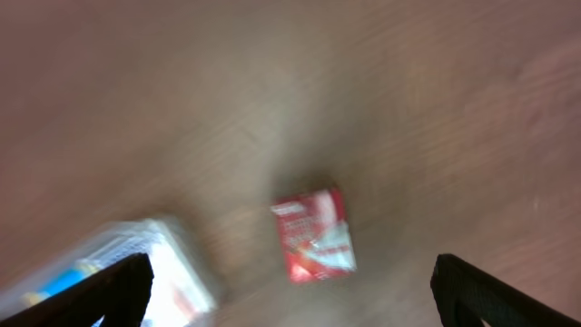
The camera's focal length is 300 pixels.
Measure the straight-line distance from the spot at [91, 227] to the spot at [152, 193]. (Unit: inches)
about 3.5 inches
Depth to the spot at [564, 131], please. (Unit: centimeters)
about 33.1 centimeters
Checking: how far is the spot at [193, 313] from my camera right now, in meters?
about 0.313 meters
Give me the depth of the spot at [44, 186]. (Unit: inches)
about 14.1 inches
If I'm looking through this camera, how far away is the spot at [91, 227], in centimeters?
about 35.6 centimeters
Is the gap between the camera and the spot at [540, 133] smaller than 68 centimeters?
yes
